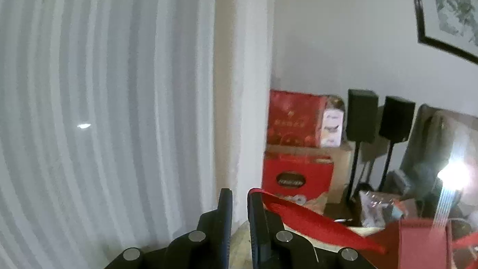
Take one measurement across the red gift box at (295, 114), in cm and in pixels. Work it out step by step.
Physical span ≈ 20.8 cm
Edge pixels: (293, 145), (298, 92)
Span in the image = √((298 − 293)² + (145 − 92)²) = 53 px
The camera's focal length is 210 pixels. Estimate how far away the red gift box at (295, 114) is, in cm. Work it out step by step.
Distance from the camera = focal length × physical span / span in the image = 210 × 20.8 / 53 = 82.4 cm
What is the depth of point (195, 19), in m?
0.341
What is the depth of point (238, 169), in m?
0.478
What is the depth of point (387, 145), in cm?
104.1
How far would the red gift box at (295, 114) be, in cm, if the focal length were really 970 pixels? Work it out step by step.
Distance from the camera = focal length × physical span / span in the image = 970 × 20.8 / 53 = 380.7 cm
